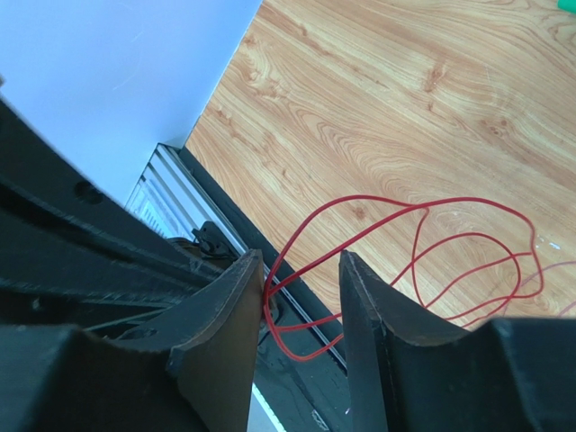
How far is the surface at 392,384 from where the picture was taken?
5.5 centimeters
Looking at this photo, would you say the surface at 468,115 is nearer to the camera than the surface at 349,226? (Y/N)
Y
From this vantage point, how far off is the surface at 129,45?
58.4 centimeters
